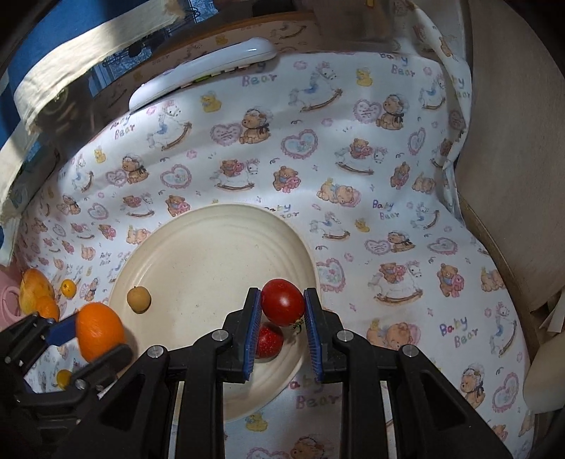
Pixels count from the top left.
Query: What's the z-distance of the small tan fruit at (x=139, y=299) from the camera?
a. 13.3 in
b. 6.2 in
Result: b
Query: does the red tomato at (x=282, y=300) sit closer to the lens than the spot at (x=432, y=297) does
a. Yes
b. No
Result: a
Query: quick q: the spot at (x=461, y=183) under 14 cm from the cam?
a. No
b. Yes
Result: a
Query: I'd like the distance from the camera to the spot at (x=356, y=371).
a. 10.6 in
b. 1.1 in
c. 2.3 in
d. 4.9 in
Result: c
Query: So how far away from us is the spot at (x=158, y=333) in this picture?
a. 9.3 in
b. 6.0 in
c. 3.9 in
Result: b
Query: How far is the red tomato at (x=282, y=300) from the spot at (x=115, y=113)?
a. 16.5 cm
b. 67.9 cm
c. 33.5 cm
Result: c
